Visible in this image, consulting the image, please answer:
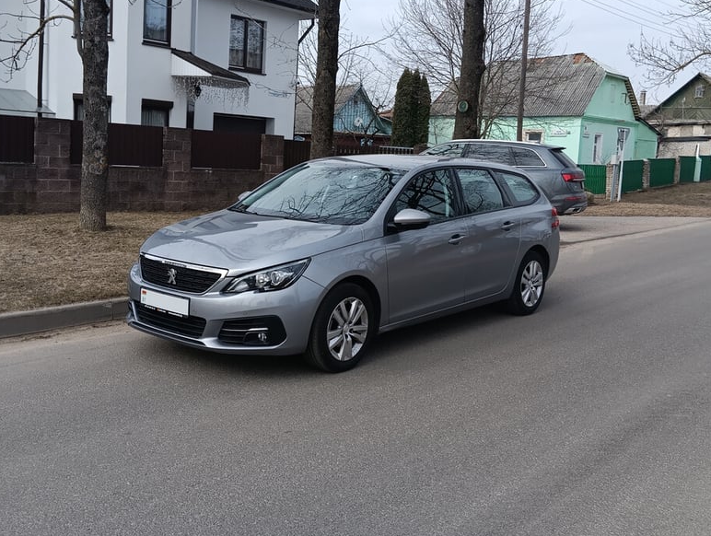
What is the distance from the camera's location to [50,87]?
1770 centimetres

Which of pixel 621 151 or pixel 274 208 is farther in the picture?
pixel 621 151

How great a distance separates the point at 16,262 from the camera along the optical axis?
28.4ft

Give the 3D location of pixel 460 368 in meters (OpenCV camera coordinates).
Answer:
(0.84, 0.80, 6.14)

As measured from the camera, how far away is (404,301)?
633cm

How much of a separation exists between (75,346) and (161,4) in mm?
13790

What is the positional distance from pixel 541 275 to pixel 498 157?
713 centimetres

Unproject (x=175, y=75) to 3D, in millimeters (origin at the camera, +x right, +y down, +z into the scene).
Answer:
(-4349, -4661, 18244)

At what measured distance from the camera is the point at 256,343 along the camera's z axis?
5437 millimetres

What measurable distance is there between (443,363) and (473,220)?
1.54 metres

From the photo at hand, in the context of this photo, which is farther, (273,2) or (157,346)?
(273,2)

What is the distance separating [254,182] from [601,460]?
12660 millimetres

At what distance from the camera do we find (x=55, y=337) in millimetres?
6703

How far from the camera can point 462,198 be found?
720 cm

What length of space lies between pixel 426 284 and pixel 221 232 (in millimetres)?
1789

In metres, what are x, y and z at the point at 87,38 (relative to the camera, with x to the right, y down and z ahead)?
(-3.71, -3.17, 10.39)

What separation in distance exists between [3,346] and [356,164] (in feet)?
11.3

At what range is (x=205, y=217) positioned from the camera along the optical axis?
21.8ft

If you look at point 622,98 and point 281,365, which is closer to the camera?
point 281,365

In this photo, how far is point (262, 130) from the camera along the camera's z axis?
23.9m

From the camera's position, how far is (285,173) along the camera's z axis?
742 centimetres

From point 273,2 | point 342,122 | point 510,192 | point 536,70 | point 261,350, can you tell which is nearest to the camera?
point 261,350

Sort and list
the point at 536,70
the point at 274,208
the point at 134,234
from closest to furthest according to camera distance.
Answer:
1. the point at 274,208
2. the point at 134,234
3. the point at 536,70
